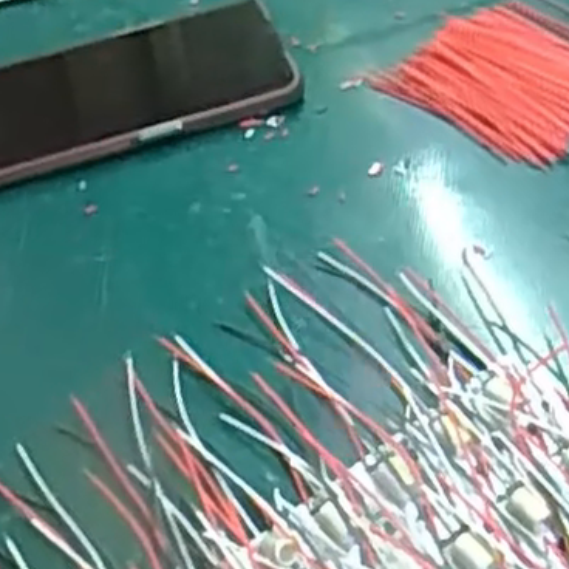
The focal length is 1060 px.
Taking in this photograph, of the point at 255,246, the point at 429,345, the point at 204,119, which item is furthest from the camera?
the point at 204,119

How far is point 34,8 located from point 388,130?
0.697ft

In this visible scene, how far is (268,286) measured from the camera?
389mm

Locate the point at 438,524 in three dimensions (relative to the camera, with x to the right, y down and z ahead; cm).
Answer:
(4.6, 7.2, 31.5)

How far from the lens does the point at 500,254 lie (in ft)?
1.277

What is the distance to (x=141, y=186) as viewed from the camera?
0.443 metres

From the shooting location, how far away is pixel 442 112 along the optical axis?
0.442m

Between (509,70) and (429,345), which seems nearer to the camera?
(429,345)

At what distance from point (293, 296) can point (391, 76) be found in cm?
13.0

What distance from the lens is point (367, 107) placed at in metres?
0.453

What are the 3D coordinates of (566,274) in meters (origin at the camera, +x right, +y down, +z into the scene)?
(0.101, -0.004, 0.374)

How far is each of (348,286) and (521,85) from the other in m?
0.121

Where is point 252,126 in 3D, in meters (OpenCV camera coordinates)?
(-0.013, -0.067, 0.454)

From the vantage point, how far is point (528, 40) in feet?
1.479

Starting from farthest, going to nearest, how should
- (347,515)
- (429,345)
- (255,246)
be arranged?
(255,246), (429,345), (347,515)

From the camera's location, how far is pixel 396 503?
1.054ft

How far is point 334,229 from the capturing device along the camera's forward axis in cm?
40.5

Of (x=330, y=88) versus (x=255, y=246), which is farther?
(x=330, y=88)

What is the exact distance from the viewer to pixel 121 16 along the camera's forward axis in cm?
54.2

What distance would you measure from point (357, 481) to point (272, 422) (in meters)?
0.037

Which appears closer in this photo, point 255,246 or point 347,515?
point 347,515

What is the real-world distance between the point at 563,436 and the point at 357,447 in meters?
0.065

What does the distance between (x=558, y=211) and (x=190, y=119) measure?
0.159 m
